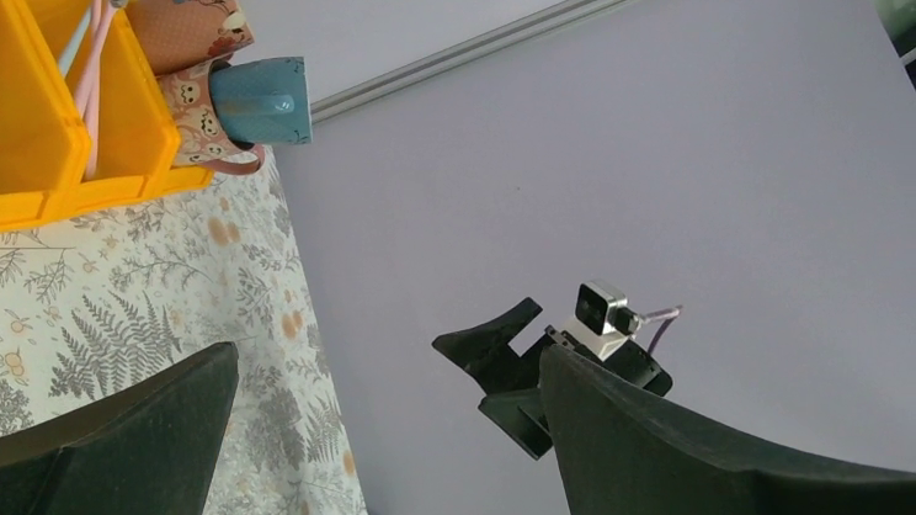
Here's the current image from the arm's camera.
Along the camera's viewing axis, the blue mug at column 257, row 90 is 47.7 cm out.
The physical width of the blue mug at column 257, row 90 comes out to 8.3 cm.
